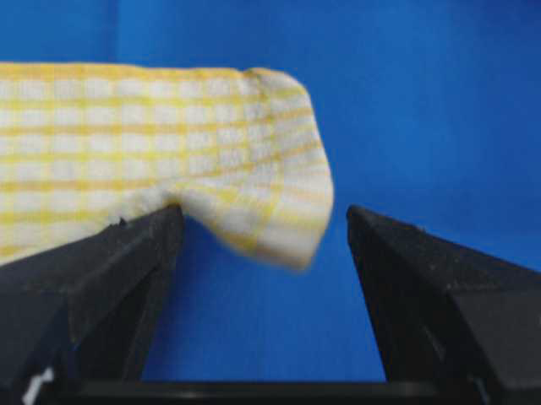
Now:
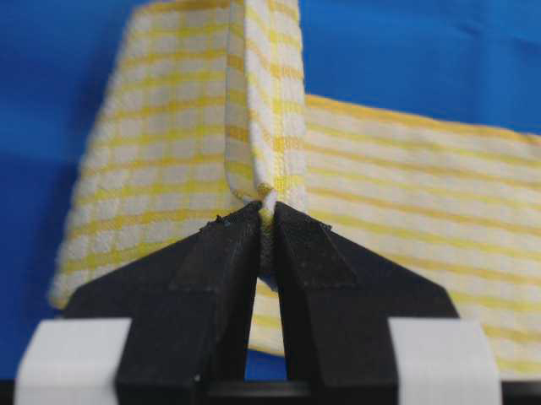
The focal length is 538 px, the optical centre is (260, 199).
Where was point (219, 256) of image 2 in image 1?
on the gripper
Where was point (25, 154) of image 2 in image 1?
out of view
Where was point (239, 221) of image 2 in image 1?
on the gripper
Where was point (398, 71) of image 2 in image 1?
[30, 28]
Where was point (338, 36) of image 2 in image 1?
out of view
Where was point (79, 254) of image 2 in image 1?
out of view
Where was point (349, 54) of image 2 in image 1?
out of view
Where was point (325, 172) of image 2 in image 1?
out of view
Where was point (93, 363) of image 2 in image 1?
moved
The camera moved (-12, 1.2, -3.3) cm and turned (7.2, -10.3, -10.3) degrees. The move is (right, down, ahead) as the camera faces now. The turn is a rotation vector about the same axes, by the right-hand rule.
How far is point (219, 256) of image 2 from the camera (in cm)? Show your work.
Same point in image 1: it moves with the camera, so can't triangulate
Estimated depth ≈ 10.3 cm
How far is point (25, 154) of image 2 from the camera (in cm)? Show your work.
Same point in image 1: out of view, so can't triangulate
Estimated depth ≈ 24.9 cm
